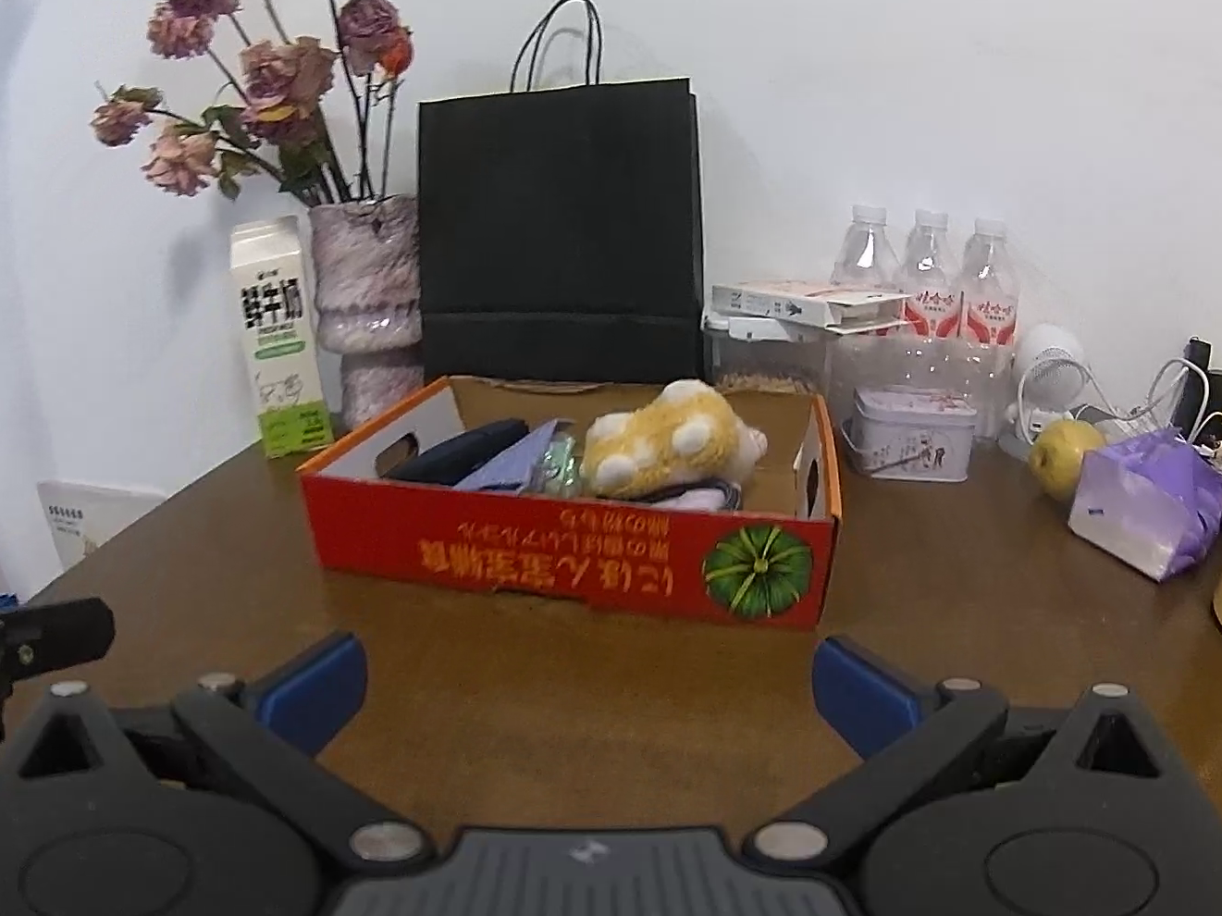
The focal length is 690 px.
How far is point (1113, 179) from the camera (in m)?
0.500
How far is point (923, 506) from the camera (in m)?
0.496
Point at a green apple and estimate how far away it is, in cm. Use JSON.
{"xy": [1067, 445], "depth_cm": 45.9}
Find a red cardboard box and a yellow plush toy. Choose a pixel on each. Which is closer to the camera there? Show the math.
Red cardboard box: at (573, 551), depth: about 37.8 cm
Yellow plush toy: at (665, 440), depth: about 42.1 cm
Depths: 37.8 < 42.1
Closer to the camera: red cardboard box
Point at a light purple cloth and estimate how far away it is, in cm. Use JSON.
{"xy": [512, 468], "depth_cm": 45.1}
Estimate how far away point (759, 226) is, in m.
0.621
